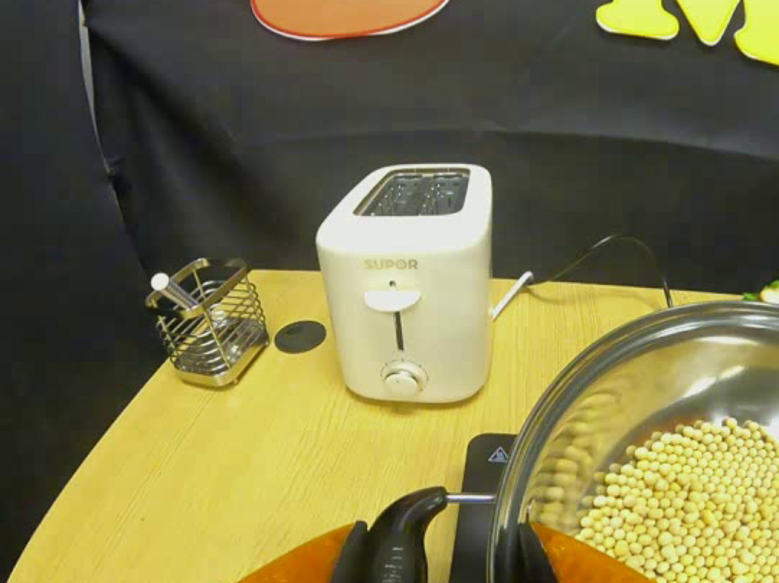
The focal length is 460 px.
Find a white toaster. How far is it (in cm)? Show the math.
Position in the image: (406, 277)
Endpoints: (323, 285), (488, 285)
Apparent size = 488 − 323 = 165 px
Physical size ≈ 11.3 cm
Distance = focal length × physical size ÷ apparent size = 460 × 11.3 ÷ 165 = 31.5 cm
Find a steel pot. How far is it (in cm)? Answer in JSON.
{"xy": [763, 385], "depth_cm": 21.6}
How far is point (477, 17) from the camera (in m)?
0.42
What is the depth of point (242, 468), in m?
0.30
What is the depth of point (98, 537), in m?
0.23
